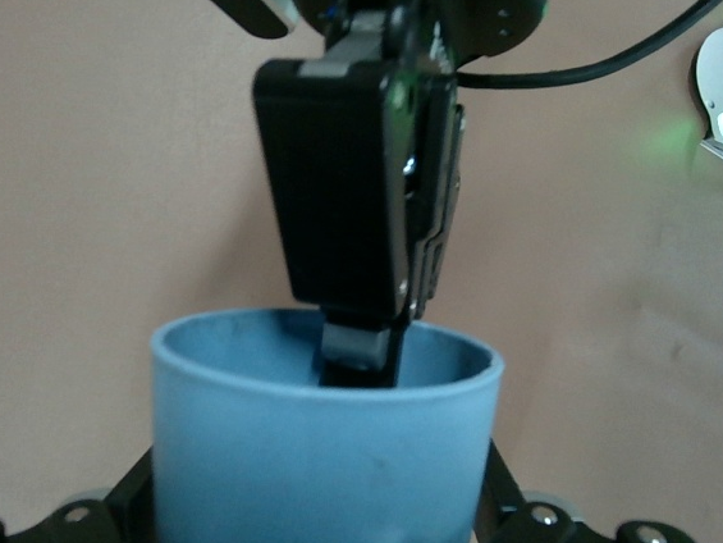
Question: What's the distance from my viewpoint to the cup at (325, 459)? Answer in cm.
Answer: Approximately 9.0 cm.

Question: what's the real distance the spot at pixel (228, 4) to the cup at (325, 459)
Answer in cm.
Answer: I get 15.6 cm.

Question: Which is farther away in this picture, the spot at pixel (401, 516) or the spot at pixel (335, 332)?
Answer: The spot at pixel (335, 332) is deeper.

Question: Estimate depth: the spot at pixel (210, 249). Answer in cm.
Answer: Looks like 45.6 cm.

Question: Work out how much farther the spot at pixel (97, 411) lies from the camera than the spot at pixel (228, 4) does. Answer in cm.
Answer: The spot at pixel (97, 411) is farther by 24.7 cm.

Question: Give me the range from the camera to the spot at pixel (405, 194). Answer in cm.
Answer: Depth: 14.2 cm.

Question: What's the range from the camera to the spot at pixel (547, 255)? Answer in cm.
Answer: About 57.4 cm from the camera.

